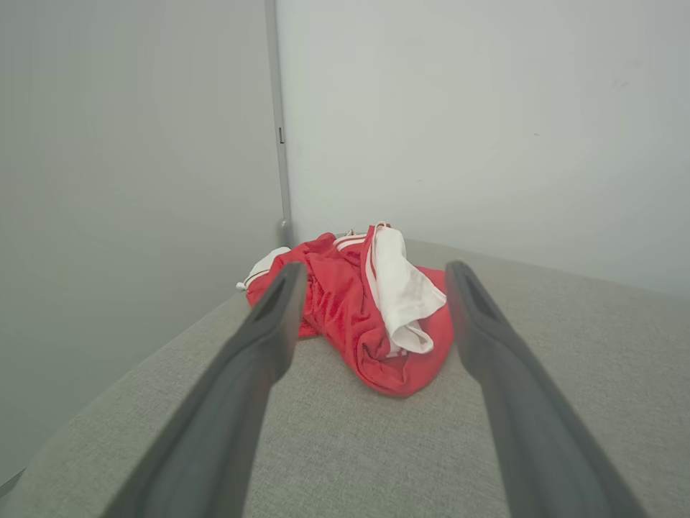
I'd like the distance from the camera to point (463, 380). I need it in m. 0.284 m
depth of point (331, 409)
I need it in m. 0.274 m
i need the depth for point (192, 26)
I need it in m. 0.583 m
